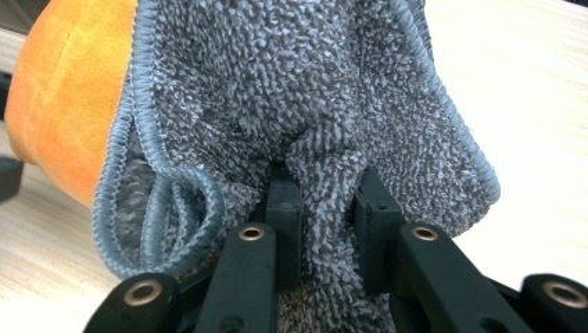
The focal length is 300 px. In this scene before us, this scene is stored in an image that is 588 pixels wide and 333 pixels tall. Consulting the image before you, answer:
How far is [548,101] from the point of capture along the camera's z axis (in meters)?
0.229

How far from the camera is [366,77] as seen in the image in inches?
4.13

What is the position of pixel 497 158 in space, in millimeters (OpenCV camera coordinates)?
(137, -6, 201)

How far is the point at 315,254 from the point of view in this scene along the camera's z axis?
8.0cm

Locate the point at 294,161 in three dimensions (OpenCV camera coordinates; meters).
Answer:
(0.001, -0.002, 0.090)

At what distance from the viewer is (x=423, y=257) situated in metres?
0.063

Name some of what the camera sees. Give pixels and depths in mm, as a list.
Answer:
- grey towel (305, 89): 84 mm

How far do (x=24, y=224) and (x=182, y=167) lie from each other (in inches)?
5.35

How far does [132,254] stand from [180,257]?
1.8cm

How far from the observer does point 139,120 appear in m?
0.082

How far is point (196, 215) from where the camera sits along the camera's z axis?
8.8 cm

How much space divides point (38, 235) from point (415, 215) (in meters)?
0.184

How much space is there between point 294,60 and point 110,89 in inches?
2.32

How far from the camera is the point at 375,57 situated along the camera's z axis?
10.2 centimetres

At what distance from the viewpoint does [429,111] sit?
0.343 ft

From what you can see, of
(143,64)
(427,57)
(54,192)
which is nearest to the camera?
(143,64)

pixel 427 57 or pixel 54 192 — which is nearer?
pixel 427 57
